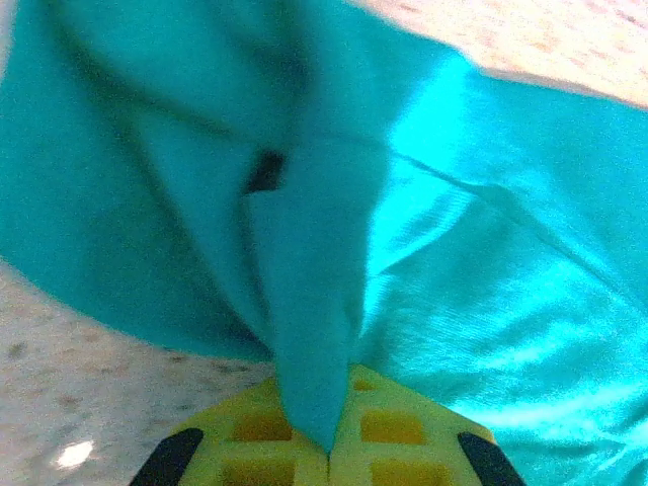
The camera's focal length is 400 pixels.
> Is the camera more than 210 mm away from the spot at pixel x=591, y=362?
No.
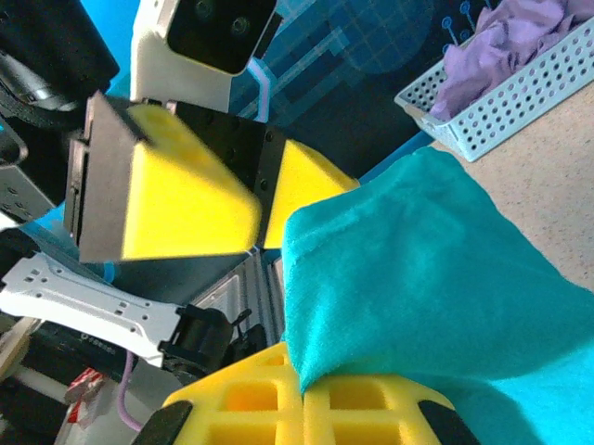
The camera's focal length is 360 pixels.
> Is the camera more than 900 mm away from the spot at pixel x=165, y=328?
No.
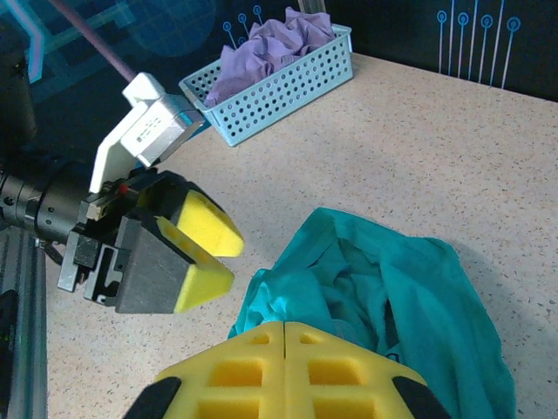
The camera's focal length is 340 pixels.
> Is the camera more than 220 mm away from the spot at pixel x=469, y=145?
Yes.
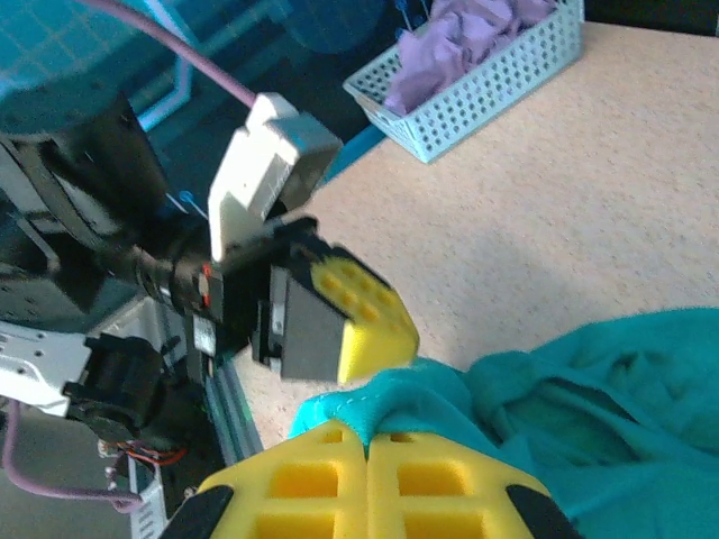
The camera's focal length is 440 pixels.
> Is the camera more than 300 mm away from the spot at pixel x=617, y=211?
Yes.
